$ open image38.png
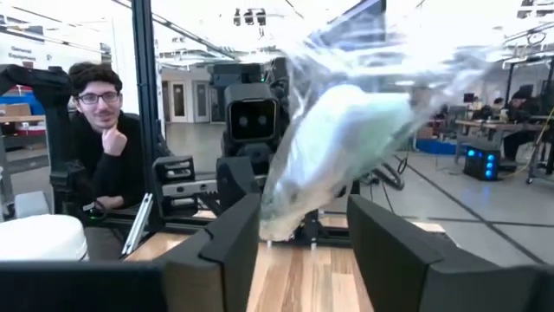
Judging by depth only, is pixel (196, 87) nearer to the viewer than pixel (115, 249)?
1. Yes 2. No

2

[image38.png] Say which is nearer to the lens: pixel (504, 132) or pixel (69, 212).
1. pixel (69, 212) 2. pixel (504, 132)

1

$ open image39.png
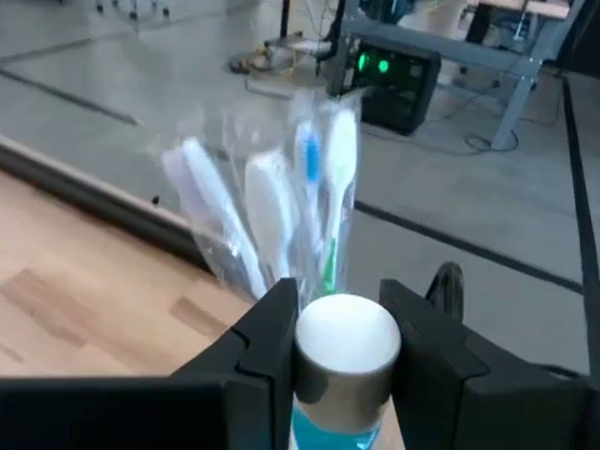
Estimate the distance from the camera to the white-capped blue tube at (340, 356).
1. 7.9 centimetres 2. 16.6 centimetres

1

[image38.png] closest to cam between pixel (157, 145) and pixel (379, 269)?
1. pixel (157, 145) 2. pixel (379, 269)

2

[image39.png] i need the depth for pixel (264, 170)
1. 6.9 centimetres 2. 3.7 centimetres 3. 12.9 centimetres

3

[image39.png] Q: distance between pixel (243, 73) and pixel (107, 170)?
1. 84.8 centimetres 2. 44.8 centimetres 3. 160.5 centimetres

3

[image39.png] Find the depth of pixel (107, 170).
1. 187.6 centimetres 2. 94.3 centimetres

1

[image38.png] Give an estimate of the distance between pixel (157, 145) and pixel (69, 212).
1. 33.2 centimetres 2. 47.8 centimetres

1

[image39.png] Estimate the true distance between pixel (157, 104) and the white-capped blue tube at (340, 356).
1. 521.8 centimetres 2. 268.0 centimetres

2

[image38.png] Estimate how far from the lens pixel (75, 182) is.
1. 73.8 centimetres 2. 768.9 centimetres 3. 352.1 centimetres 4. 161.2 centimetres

1

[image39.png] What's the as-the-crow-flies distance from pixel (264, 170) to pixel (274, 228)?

2.0 centimetres

